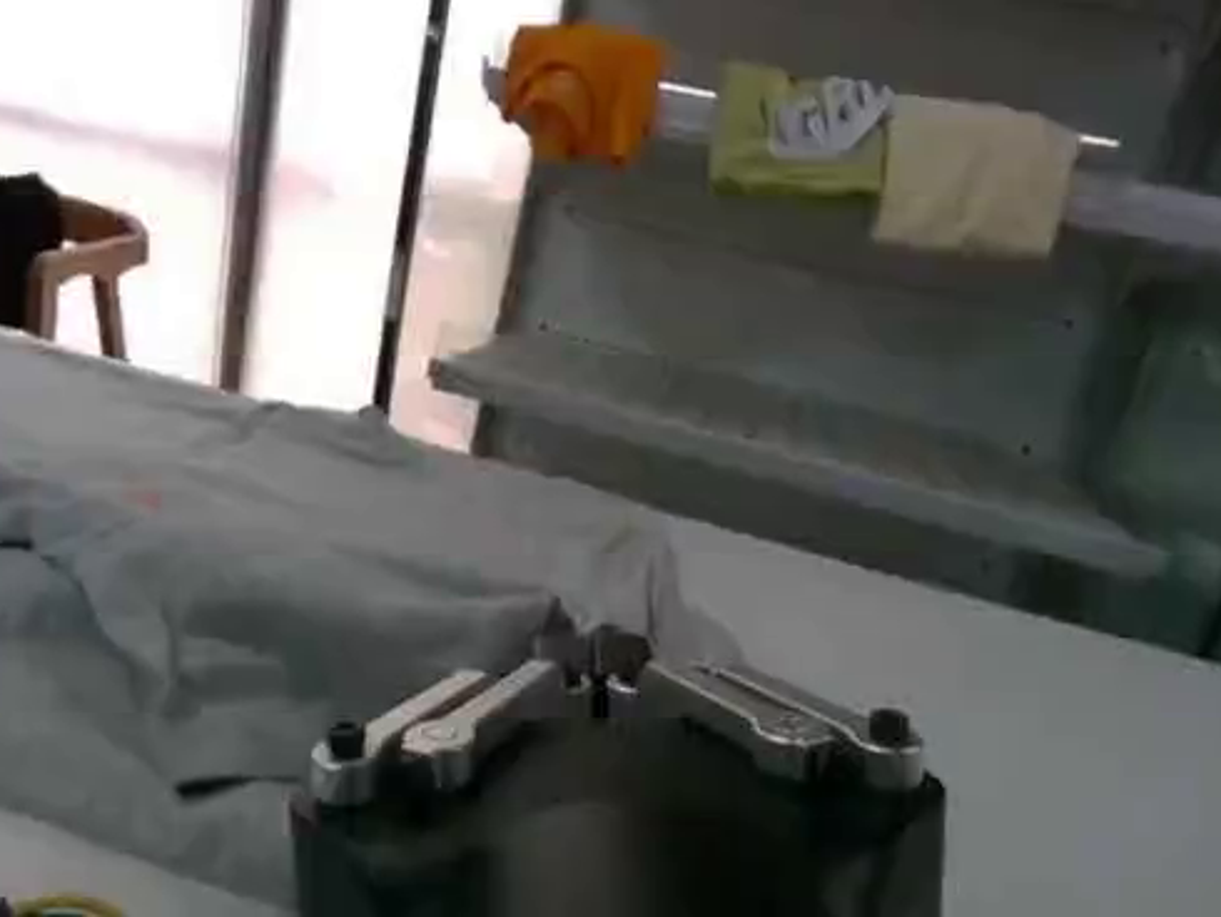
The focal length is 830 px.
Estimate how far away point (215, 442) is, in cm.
45.8
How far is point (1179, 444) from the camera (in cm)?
99.3
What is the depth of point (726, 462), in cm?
99.9
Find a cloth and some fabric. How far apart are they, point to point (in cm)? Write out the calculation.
Cloth: pixel (978, 158), depth ≈ 88.3 cm
Fabric: pixel (763, 90), depth ≈ 92.1 cm
Gap across the image ≈ 24.0 cm
Depth gap = 92.1 − 88.3 = 3.8 cm
Total distance = √(gap across the image² + depth gap²) = √(24.0² + 3.8²) = 24.3 cm
